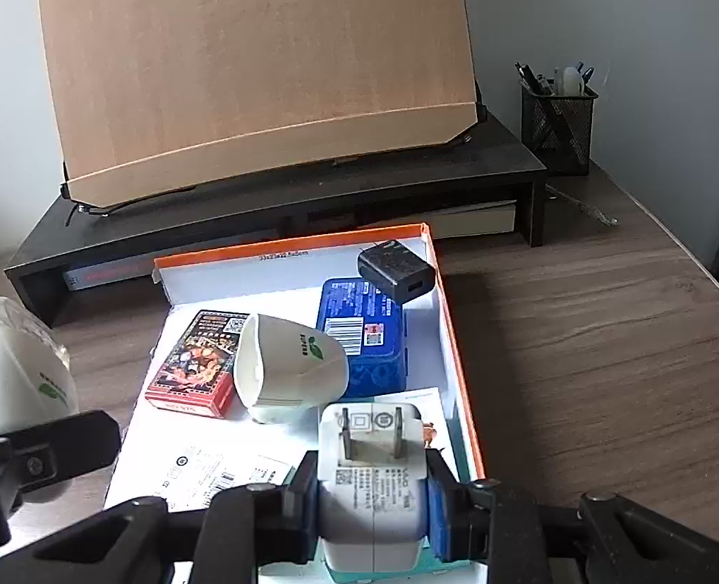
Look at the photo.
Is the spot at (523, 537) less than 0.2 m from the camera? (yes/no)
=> yes
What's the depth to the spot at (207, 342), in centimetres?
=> 36.7 cm
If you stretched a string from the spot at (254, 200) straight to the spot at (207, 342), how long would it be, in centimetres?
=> 12.5 cm
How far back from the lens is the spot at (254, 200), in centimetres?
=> 42.0 cm
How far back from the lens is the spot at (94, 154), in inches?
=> 17.2 in
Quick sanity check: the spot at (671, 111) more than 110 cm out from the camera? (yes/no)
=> no
